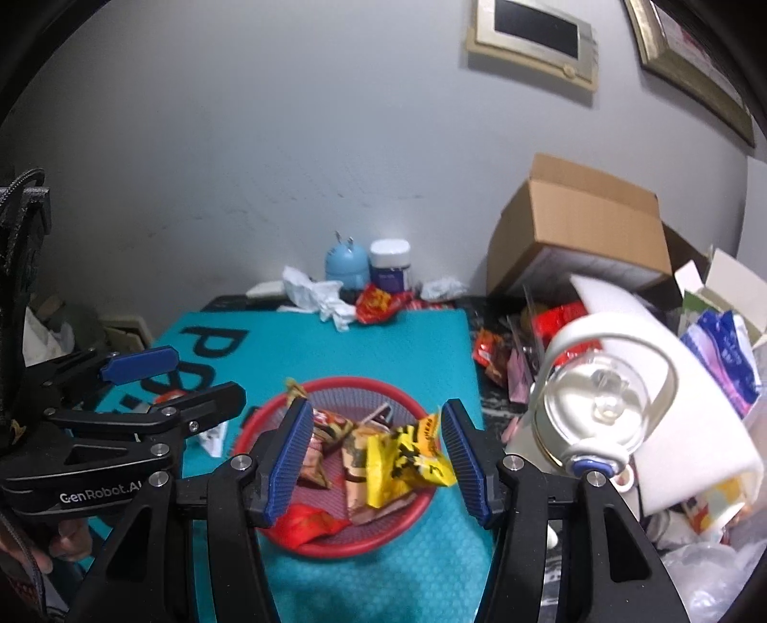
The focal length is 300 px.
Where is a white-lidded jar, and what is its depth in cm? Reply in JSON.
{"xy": [389, 254], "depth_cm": 47.7}
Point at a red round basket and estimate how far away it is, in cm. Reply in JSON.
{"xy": [353, 397], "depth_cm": 29.5}
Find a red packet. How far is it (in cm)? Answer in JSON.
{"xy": [302, 524], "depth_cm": 17.1}
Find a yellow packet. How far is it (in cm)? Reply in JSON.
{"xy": [406, 459], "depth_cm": 17.8}
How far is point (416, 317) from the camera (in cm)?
46.8
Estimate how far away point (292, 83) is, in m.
0.376
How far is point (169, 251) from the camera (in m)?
0.615
